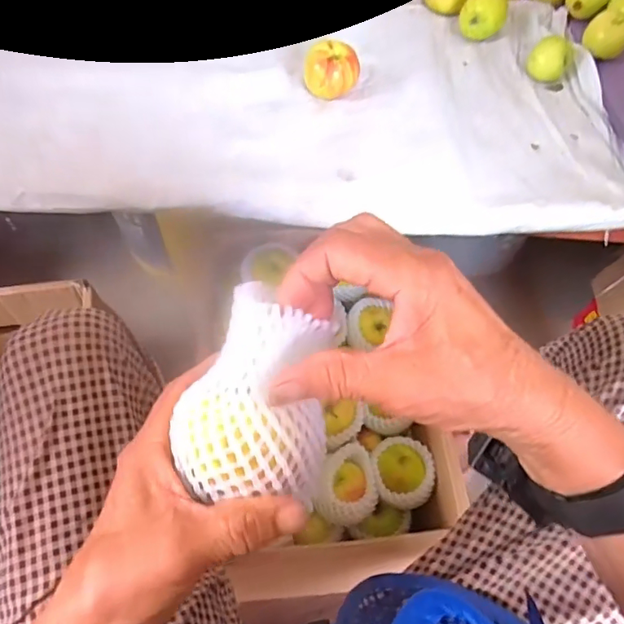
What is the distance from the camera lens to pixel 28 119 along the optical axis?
0.573 m

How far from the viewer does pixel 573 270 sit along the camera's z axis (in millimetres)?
894

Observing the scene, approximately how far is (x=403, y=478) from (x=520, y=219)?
1.020ft

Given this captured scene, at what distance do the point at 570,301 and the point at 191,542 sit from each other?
876 millimetres

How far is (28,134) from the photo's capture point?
0.558 metres

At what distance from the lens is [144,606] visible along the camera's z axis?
0.221 metres

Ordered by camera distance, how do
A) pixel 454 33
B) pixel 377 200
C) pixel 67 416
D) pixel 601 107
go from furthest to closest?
pixel 454 33 > pixel 601 107 > pixel 377 200 > pixel 67 416

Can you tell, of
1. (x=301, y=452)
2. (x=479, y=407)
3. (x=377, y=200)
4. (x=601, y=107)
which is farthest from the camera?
(x=601, y=107)

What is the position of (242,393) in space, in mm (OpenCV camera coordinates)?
(-33, 38, 240)

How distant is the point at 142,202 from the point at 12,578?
33.7 centimetres

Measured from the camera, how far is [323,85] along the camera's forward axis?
23.10 inches

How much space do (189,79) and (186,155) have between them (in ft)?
0.456

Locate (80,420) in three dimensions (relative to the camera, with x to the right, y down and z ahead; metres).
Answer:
(-0.165, 0.077, 0.360)

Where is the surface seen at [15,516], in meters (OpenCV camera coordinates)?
(-0.194, 0.133, 0.331)

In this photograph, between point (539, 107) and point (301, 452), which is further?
point (539, 107)

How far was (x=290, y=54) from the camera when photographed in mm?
641

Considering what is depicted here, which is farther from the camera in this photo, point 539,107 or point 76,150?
point 539,107

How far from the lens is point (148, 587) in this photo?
0.717 ft

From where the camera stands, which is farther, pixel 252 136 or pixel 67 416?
pixel 252 136

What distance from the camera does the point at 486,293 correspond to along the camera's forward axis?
1.002 meters

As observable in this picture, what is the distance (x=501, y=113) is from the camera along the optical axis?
2.068ft

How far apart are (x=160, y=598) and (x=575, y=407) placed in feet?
0.663

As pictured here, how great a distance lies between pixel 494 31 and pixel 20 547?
78.2 cm
